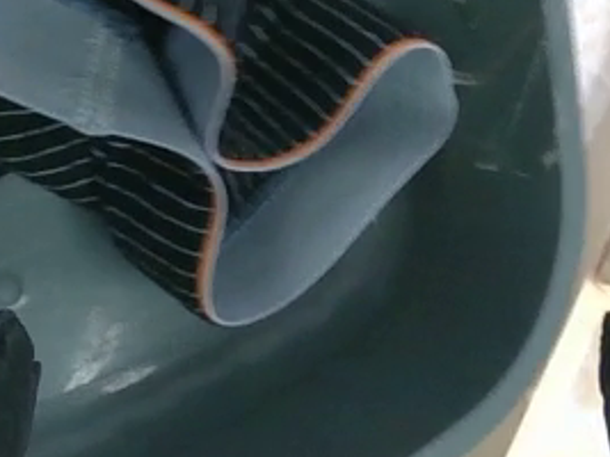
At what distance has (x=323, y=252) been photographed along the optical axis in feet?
0.796

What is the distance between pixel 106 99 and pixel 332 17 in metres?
0.064

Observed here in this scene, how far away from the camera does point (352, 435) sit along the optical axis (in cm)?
22.8

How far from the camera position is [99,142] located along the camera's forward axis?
210 mm

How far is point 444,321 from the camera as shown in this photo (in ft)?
0.823

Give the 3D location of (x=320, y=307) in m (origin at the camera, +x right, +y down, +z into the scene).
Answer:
(0.004, 0.021, 0.266)

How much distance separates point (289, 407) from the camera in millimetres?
244

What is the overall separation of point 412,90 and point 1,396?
0.146 meters

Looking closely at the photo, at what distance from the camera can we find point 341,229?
0.245 metres

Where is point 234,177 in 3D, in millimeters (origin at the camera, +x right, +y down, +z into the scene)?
(-15, -11, 217)

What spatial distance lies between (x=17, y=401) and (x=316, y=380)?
0.119 metres

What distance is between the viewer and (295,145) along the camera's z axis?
226 mm

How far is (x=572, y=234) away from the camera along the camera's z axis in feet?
0.777

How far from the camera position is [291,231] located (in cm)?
24.6

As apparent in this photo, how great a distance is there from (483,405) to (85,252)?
0.327 ft

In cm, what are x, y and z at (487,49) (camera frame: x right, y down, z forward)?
(4.5, -4.4, 24.2)

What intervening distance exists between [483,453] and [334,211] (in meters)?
0.095
